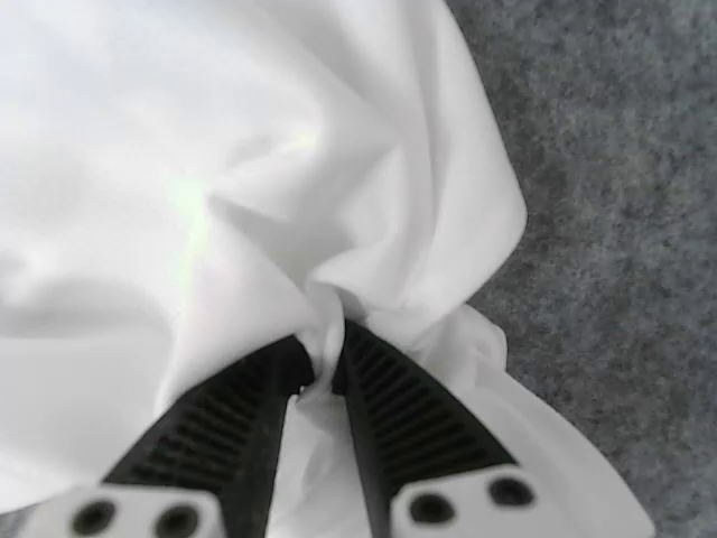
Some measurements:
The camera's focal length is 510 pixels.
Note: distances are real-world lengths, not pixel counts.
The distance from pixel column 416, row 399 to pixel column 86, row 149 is 8.8cm.
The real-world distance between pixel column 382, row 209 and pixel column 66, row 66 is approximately 7.2cm.
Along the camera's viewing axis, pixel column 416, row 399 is 9.7cm out.
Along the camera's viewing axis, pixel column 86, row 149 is 11.2cm out.
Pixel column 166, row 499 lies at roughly 7.3cm from the camera.
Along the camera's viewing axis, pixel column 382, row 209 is 10.9cm out.
